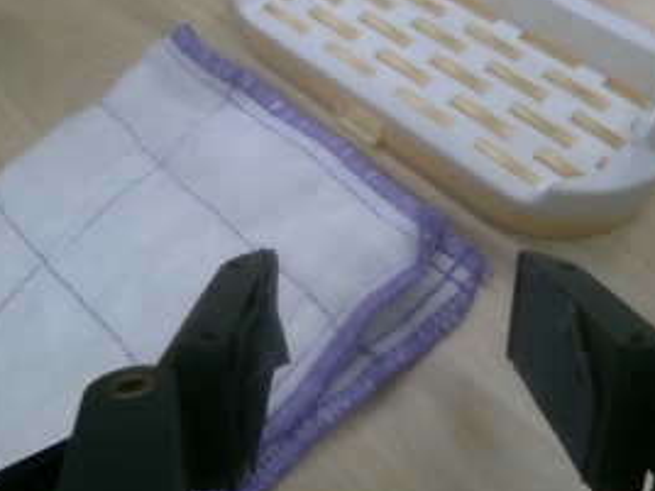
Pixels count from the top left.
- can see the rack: YES
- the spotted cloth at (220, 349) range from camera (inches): No spotted cloth in view
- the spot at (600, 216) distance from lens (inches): 5.6
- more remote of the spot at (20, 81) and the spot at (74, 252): spot at (20, 81)
